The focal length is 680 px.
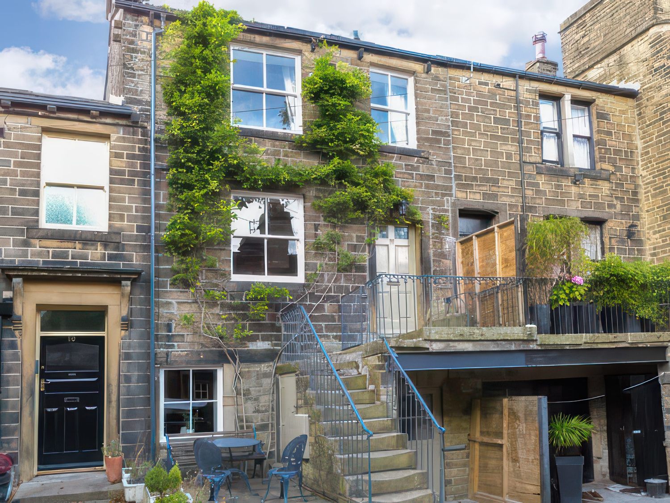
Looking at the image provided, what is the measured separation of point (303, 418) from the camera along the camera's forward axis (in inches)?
376

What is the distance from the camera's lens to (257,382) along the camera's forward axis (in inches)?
433

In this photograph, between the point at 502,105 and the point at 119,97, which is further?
the point at 502,105

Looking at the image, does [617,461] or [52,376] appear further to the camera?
[617,461]

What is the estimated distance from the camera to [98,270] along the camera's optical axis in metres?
10.1

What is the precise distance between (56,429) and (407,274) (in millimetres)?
6296

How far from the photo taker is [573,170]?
560 inches

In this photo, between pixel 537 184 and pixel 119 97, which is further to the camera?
pixel 537 184

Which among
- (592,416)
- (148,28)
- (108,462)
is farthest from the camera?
(592,416)

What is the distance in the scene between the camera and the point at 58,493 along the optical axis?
343 inches

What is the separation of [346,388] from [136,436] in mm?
3341

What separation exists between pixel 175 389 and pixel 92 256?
2.41 meters

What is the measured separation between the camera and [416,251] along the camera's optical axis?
12.9m

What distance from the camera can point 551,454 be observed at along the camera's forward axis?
11070 mm

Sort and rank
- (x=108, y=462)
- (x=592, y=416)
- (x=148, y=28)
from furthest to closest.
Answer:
(x=592, y=416) > (x=148, y=28) > (x=108, y=462)

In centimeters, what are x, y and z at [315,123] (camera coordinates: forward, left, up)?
(1202, 35, 226)

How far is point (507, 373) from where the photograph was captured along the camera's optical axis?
40.6ft

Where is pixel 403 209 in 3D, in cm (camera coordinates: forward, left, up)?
(1243, -125, 76)

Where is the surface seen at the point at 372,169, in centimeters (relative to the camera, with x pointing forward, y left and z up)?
(1235, -68, 149)

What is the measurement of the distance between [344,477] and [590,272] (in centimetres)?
615

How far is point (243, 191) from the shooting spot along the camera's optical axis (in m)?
11.6

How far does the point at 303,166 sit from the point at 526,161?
16.0 feet

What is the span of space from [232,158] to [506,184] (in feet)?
18.7
